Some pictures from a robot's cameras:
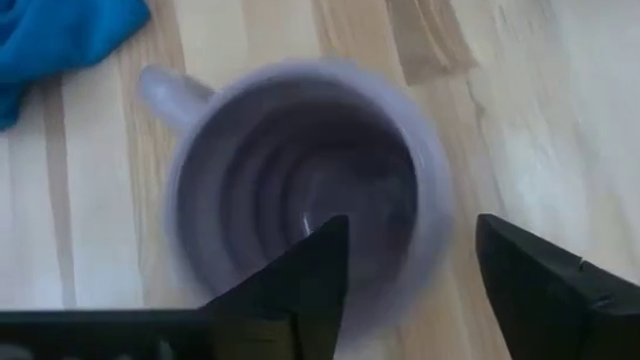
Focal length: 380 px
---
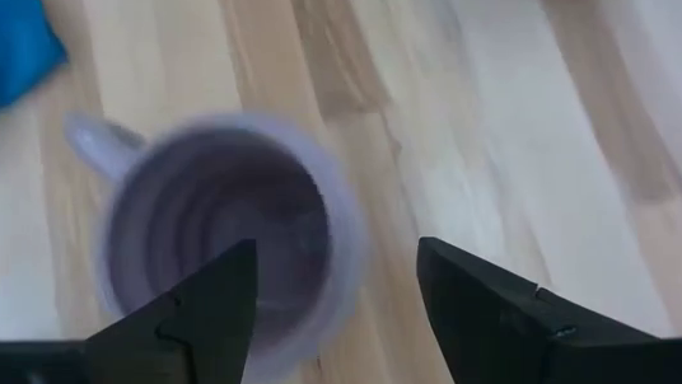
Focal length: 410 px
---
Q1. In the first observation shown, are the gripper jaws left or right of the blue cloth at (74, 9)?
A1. Right.

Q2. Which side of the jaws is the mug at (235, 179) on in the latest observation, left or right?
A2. Left.

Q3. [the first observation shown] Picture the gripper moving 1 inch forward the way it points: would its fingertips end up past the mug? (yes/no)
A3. No.

